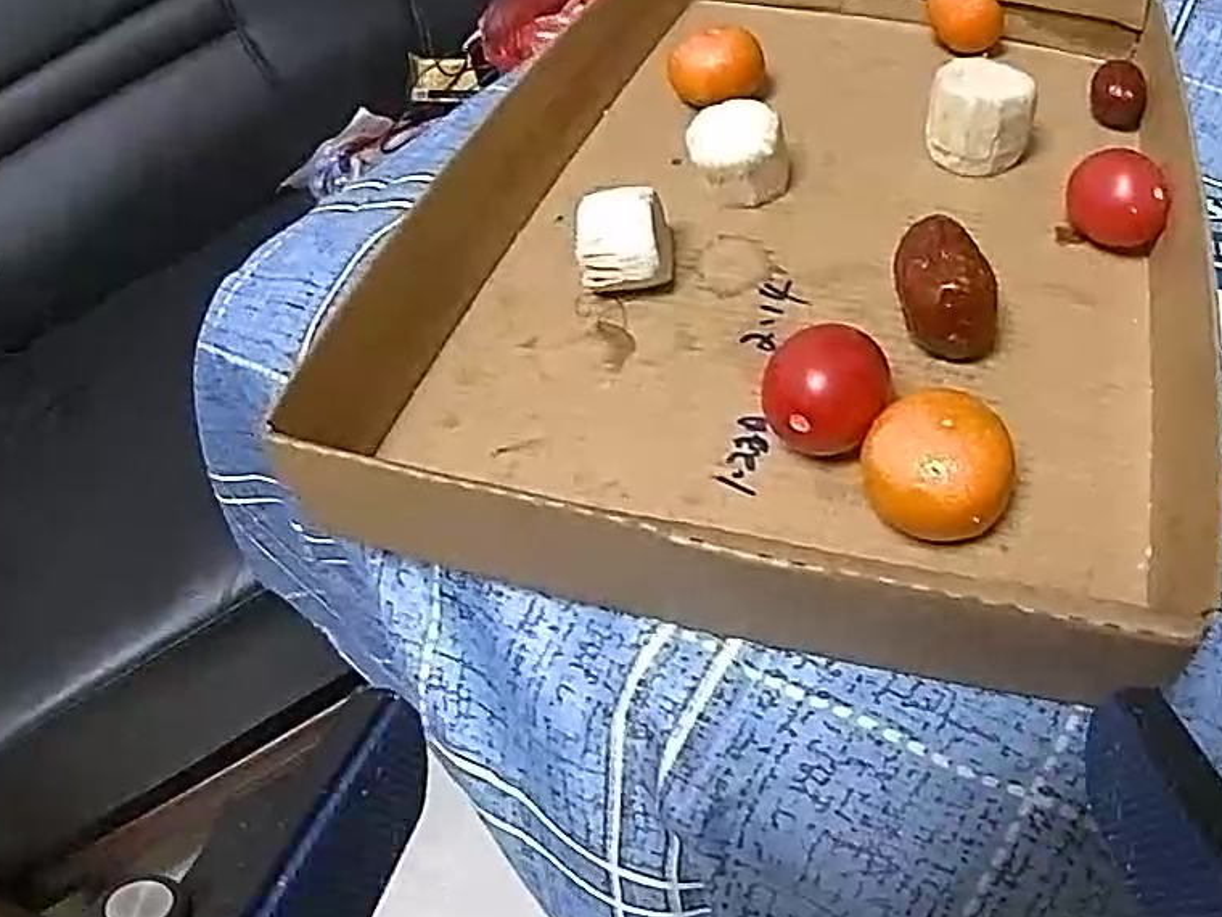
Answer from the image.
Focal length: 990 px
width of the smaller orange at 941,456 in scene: 33 millimetres
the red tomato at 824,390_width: 27 millimetres
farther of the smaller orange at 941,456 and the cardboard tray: the cardboard tray
